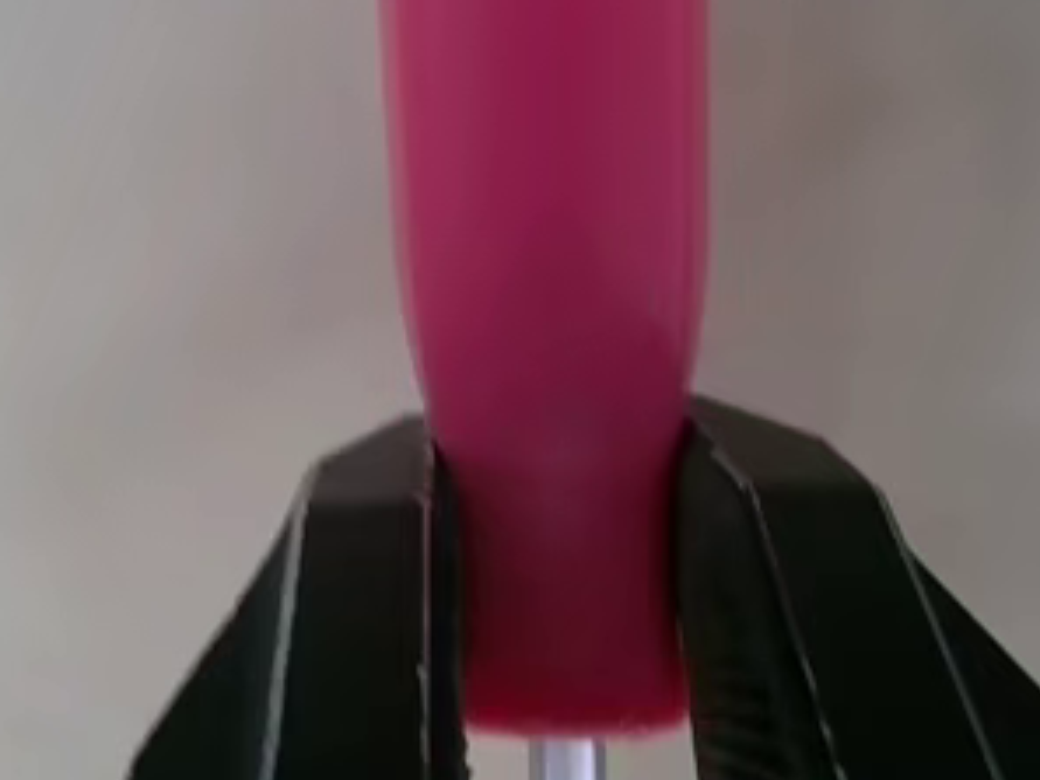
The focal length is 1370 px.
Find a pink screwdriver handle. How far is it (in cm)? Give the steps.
Location: (530, 57)
Edge pixels: (391, 136), (706, 131)
Size in the image = √((706 - 391)² + (136 - 131)²) = 315 px
Real size ≈ 1.9 cm
Distance from the camera = focal length · real size / size in the image = 1370 · 1.9 / 315 = 8.3 cm
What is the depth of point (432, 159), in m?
0.083
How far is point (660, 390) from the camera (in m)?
0.086
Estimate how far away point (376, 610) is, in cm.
6.9
